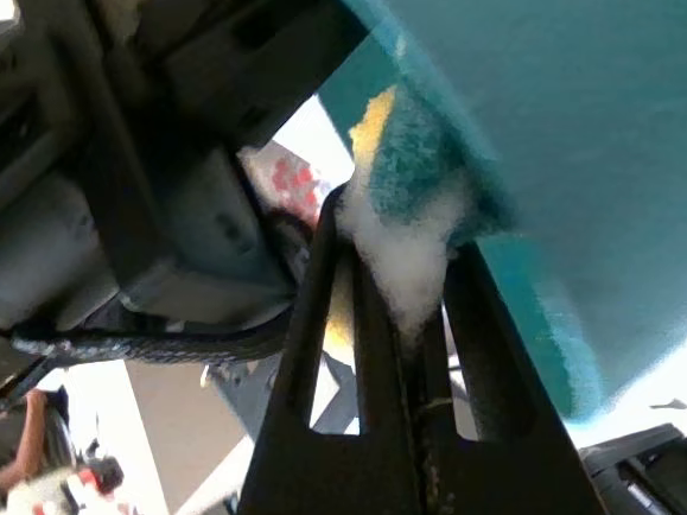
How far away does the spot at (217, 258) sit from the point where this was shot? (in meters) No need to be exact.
0.16 m.
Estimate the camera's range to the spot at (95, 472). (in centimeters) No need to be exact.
173 cm.
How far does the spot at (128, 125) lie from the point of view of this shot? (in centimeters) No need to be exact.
16 cm.
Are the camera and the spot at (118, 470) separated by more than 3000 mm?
No.
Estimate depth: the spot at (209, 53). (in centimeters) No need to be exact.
16 cm.
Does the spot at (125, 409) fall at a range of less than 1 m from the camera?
No.
